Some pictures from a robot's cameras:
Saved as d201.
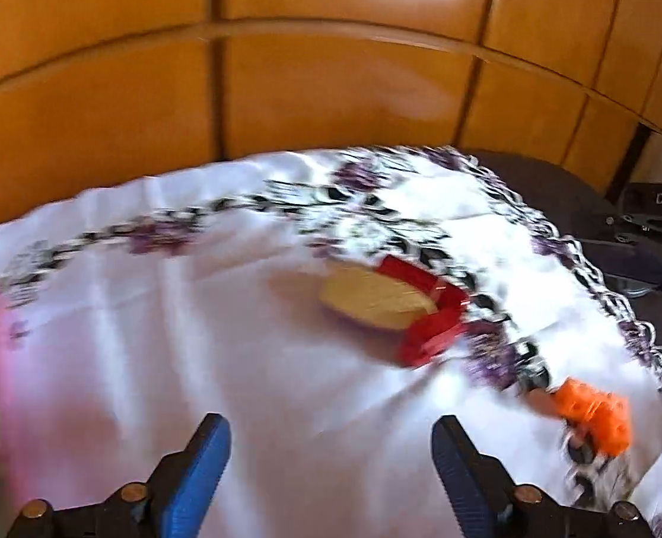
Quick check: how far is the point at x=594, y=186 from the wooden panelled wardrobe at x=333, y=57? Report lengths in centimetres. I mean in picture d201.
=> It comes to 91.3cm.
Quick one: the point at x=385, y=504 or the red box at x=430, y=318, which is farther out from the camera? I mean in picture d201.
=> That would be the red box at x=430, y=318.
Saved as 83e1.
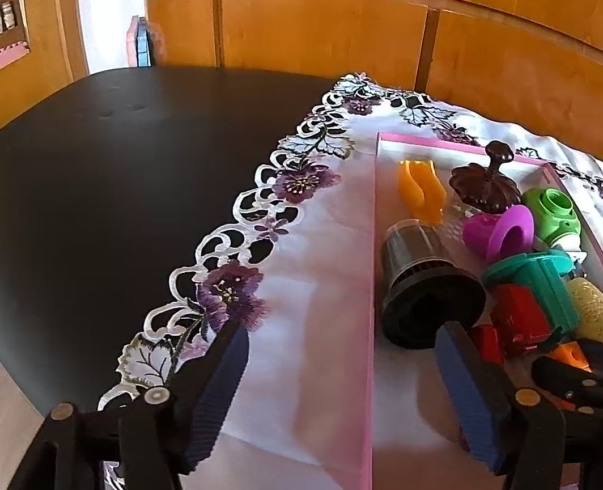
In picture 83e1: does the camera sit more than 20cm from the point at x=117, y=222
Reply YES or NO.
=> YES
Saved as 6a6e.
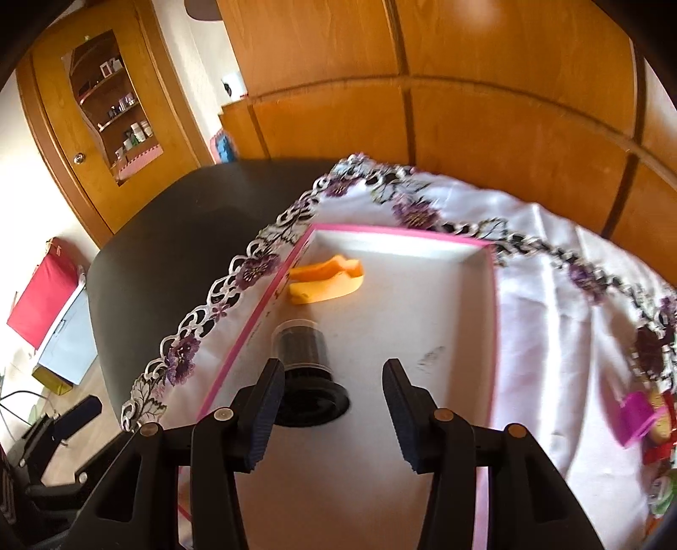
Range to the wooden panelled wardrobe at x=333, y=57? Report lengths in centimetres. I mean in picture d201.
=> Depth: 40.5cm.
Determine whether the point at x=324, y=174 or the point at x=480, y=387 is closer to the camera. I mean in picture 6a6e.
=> the point at x=480, y=387
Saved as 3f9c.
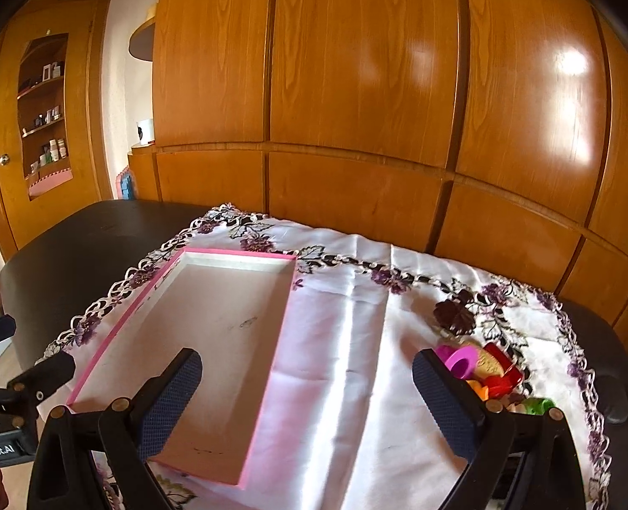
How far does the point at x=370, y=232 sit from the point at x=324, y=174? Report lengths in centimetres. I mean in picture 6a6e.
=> approx 24.0cm
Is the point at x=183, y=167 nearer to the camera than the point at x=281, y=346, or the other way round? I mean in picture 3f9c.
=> The point at x=281, y=346 is closer to the camera.
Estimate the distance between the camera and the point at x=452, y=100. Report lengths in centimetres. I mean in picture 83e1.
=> Depth: 48.8cm.
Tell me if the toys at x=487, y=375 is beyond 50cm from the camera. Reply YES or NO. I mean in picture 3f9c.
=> NO
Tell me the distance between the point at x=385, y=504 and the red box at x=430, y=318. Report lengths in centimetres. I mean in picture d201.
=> Approximately 11.1cm.
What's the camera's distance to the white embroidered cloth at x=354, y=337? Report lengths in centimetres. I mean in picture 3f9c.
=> It's roughly 29.1cm from the lens.
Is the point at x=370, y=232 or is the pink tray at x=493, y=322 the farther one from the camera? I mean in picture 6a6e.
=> It would be the point at x=370, y=232.
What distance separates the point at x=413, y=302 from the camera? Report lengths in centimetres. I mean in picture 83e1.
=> 17.0cm.
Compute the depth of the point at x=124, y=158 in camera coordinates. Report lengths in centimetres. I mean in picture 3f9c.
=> It's 133.2cm away.
